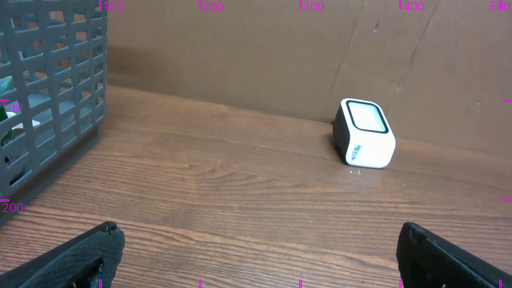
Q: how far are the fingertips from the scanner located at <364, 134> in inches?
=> From the fingertips, the distance to the scanner located at <364, 134> comes to 16.4 inches.
